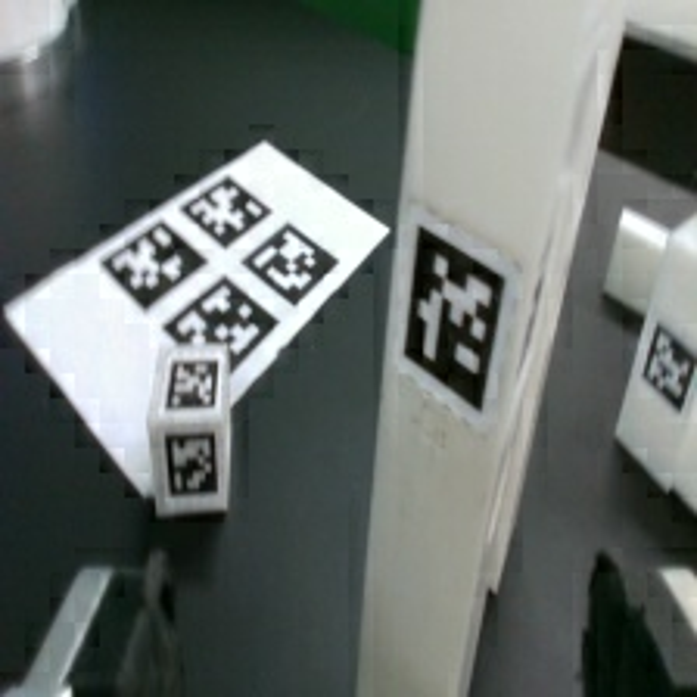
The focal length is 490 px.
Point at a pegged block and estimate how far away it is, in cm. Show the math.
Position in the image: (191, 427)
Edge pixels: (150, 430), (228, 430)
Size in pixels = 228 − 150 = 78 px
Actual size ≈ 3.1 cm
Distance = focal length × actual size ÷ size in pixels = 490 × 3.1 ÷ 78 = 19.5 cm
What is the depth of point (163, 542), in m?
0.209
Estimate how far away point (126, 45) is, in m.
0.523
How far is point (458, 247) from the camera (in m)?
0.104
